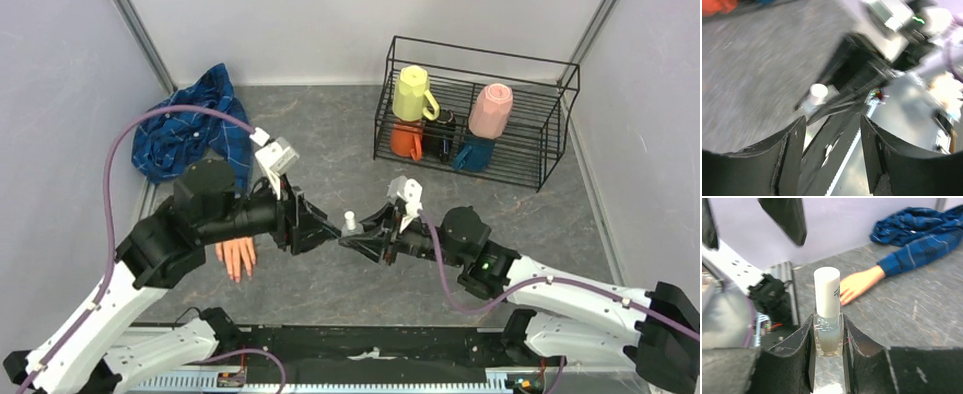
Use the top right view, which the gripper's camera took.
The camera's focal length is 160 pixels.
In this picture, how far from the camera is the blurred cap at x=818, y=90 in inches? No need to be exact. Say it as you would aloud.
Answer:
Seven inches
